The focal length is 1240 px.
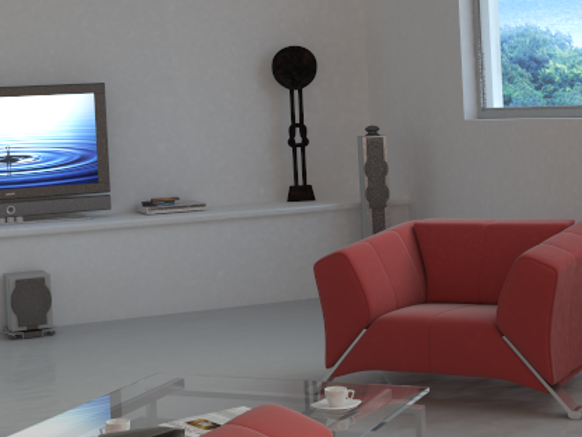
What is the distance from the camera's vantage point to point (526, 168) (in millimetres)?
7367

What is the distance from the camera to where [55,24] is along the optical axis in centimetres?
855

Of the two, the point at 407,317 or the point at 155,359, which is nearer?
the point at 407,317

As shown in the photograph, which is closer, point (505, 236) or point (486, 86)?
point (505, 236)

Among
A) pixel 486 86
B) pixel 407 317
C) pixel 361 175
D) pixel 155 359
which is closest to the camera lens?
pixel 407 317

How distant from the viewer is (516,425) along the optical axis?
516 cm

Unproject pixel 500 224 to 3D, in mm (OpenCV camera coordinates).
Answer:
(1010, 28, 6018)

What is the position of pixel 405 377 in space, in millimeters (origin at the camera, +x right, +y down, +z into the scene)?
(556, 769, 6126)

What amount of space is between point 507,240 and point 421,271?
1.50ft

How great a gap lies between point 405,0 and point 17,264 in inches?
127

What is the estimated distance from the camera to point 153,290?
8.31 meters

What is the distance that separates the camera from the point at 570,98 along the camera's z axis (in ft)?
23.3

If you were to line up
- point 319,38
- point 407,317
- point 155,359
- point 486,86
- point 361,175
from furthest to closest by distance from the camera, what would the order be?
point 319,38 > point 361,175 > point 486,86 > point 155,359 > point 407,317

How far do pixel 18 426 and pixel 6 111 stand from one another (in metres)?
3.22

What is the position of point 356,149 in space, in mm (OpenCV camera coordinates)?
(494, -528, 9410)

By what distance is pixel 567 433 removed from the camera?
500 centimetres

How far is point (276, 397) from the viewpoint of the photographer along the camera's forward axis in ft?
15.1

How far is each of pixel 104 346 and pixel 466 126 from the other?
2.69m

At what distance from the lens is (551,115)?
7238 millimetres

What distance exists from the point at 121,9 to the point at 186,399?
4.69 metres

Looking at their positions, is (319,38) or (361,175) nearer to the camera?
(361,175)

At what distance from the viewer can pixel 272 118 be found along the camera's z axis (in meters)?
9.16

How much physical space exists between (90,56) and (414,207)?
2527 millimetres
